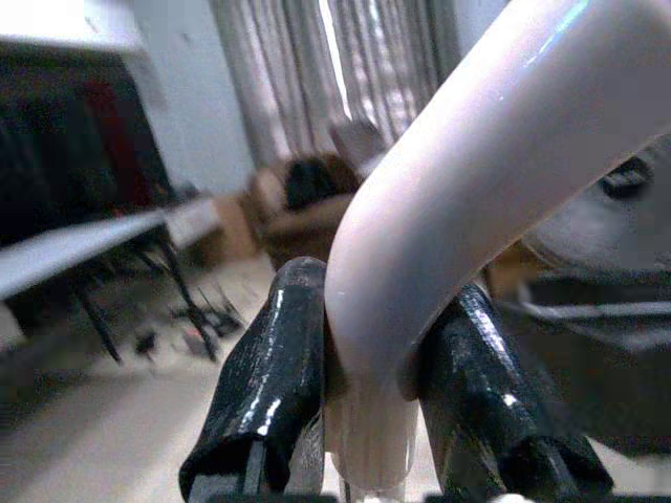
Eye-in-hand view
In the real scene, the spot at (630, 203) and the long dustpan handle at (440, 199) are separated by thirty-nine inches, point to point.
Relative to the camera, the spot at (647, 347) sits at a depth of thirty-three inches.
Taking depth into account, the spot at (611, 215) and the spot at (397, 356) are thirty-eight inches apart.
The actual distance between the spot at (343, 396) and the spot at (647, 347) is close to thirty-nine inches.
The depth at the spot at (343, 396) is three inches.
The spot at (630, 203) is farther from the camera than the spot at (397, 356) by thirty-one inches.
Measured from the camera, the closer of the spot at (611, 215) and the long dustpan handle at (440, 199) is the long dustpan handle at (440, 199).
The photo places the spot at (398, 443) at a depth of four inches.
